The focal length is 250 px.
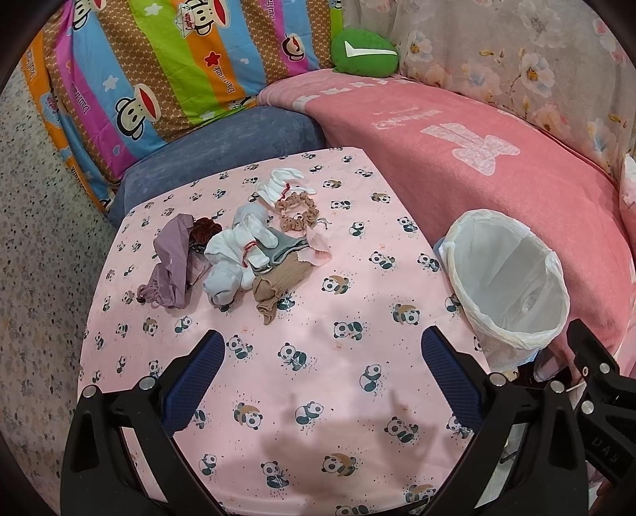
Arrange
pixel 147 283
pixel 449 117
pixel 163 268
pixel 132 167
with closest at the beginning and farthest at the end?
pixel 163 268 → pixel 147 283 → pixel 449 117 → pixel 132 167

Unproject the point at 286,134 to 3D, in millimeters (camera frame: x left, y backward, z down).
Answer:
(124, -728, -416)

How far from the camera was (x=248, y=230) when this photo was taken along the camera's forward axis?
325 mm

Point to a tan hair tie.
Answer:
(298, 210)

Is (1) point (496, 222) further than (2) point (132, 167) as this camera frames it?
No

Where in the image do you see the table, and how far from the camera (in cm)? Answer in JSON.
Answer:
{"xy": [318, 397], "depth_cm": 24.0}

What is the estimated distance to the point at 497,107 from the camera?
683mm

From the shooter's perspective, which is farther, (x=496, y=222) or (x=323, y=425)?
(x=496, y=222)

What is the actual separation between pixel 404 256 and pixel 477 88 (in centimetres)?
97.5

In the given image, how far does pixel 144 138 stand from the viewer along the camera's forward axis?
67.8 cm

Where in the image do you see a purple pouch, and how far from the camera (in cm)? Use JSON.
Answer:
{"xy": [173, 258], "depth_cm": 28.8}

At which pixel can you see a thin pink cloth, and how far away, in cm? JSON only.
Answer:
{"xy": [320, 252], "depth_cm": 34.8}

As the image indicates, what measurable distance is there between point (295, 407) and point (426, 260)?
26.3 cm

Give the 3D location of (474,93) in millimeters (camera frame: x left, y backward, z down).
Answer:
(-657, -725, -729)

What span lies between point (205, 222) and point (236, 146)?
0.433 meters

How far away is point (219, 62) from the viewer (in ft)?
2.178

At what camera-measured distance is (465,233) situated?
0.373 meters

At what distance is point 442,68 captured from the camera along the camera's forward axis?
766 mm

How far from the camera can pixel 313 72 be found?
94.3cm

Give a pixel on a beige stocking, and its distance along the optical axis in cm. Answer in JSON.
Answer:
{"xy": [274, 290], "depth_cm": 29.5}

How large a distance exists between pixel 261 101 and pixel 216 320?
1017mm

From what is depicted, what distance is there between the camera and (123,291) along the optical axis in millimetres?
351
